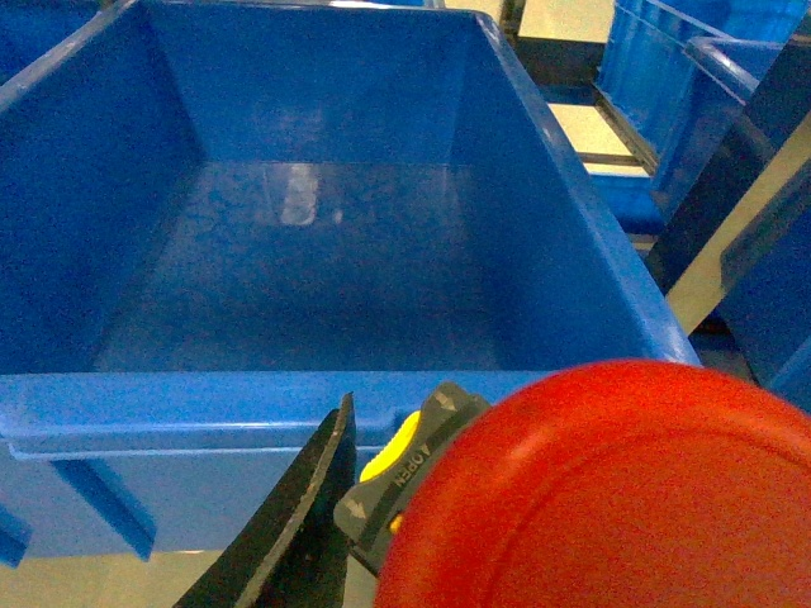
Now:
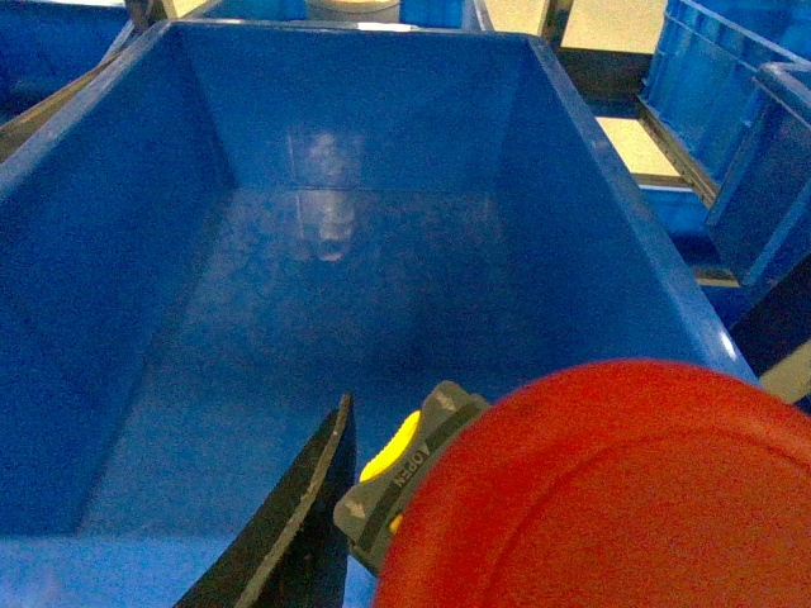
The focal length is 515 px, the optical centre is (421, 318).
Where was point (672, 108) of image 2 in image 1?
[623, 92]
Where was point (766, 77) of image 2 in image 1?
[693, 50]
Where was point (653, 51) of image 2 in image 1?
[605, 40]
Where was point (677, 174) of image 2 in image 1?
[629, 153]
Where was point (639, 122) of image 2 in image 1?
[595, 108]
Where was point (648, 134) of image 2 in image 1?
[603, 119]
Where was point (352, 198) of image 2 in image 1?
[316, 168]
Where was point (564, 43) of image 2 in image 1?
[523, 32]
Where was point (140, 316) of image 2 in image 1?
[109, 268]
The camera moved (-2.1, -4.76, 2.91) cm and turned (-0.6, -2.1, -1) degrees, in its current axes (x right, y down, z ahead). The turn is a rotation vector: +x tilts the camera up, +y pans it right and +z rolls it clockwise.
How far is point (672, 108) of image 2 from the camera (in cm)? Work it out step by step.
Match in image 1: (623, 92)
Lens distortion: small
Without the rotation = (623, 92) rotated by (0.6, 2.1, 1) degrees = (650, 86)
Disparity in x = 650 - 672 = -22 px
Pixels from centre = 650 - 421 = 229 px
Depth = (focal length * move right - pixels from centre * move ahead) / disparity = (515 * (-2.1) - 229 * 2.91) / (-22) = (-1081.5 - 666.39) / (-22) = -1747.89 / (-22) = 79.4 cm
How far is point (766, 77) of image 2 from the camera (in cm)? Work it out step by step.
Match in image 1: (693, 50)
Lens distortion: small
Without the rotation = (693, 50) rotated by (0.6, 2.1, 1) degrees = (724, 43)
Disparity in x = 724 - 766 = -42 px
Pixels from centre = 724 - 421 = 303 px
Depth = (focal length * move right - pixels from centre * move ahead) / disparity = (515 * (-2.1) - 303 * 2.91) / (-42) = (-1081.5 - 881.73) / (-42) = -1963.23 / (-42) = 46.7 cm
